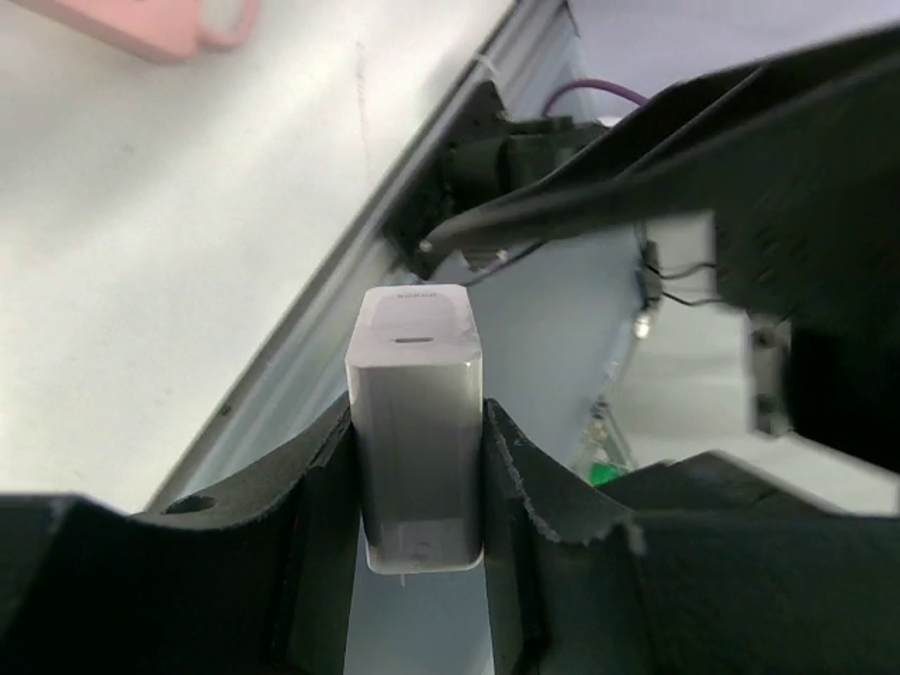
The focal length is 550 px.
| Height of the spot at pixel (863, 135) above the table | 322 millimeters |
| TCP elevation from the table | 234 millimeters |
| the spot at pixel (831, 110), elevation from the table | 318 millimeters |
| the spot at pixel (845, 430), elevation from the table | 324 millimeters |
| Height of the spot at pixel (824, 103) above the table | 317 millimeters |
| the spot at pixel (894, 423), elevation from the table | 334 millimeters |
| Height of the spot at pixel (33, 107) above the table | 0 millimeters |
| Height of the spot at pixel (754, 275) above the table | 301 millimeters |
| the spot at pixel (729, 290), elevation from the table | 294 millimeters |
